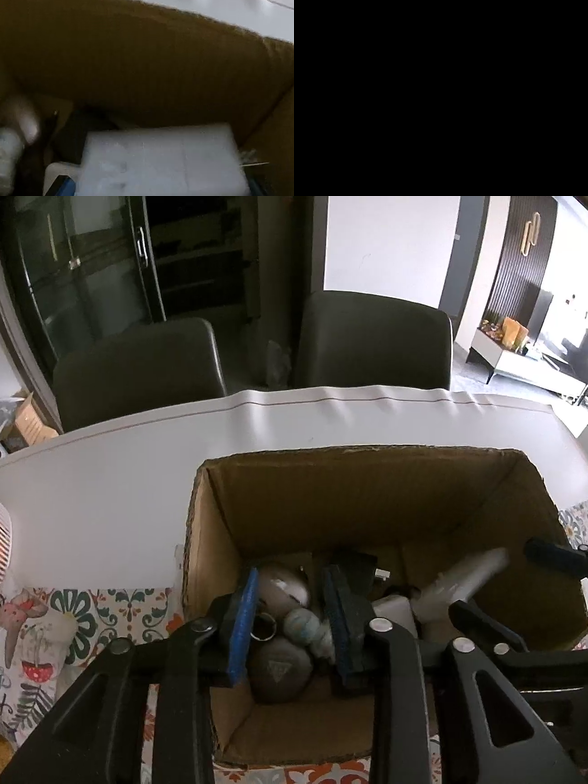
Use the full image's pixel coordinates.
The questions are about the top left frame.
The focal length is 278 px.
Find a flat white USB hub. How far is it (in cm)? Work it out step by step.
Position in the image: (162, 170)
Endpoints: (75, 178), (242, 168)
Size in pixels = sqrt((242 - 75)**2 + (178 - 168)**2) = 167 px
Actual size ~ 7.2 cm
Distance from the camera = focal length * actual size / size in pixels = 278 * 7.2 / 167 = 12.0 cm
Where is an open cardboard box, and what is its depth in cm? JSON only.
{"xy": [112, 47], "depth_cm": 16.7}
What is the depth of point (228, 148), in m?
0.12
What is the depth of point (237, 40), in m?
0.13
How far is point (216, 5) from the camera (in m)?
0.36
